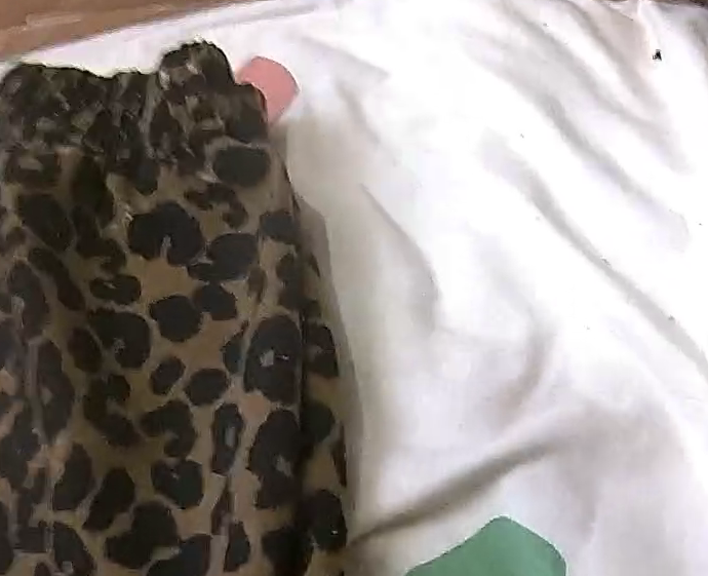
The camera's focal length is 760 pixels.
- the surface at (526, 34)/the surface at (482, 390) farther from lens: The surface at (526, 34)
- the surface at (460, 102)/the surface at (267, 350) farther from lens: The surface at (460, 102)
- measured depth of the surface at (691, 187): 236 millimeters
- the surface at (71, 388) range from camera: 213 millimeters
